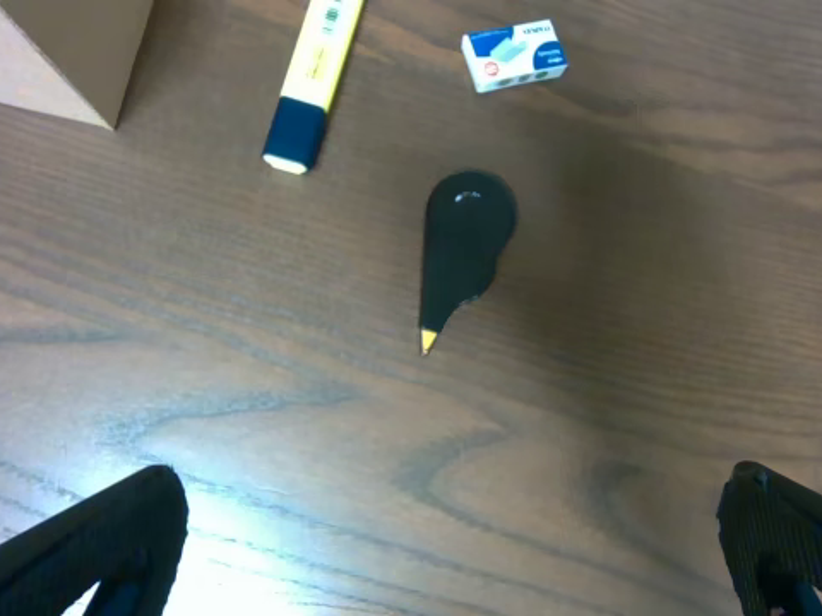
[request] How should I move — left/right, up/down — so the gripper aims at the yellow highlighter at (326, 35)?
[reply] Left 64 mm and up 80 mm
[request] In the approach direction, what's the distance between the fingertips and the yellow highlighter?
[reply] 248 mm
